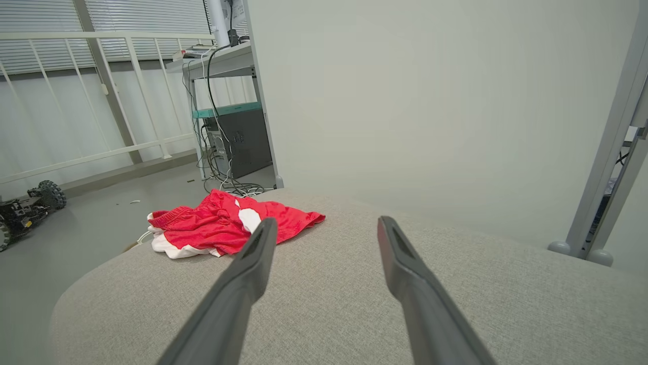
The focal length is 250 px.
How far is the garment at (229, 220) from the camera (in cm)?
44.3
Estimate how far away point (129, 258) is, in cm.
40.8
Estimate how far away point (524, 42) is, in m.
0.448
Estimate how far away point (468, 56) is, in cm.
51.4
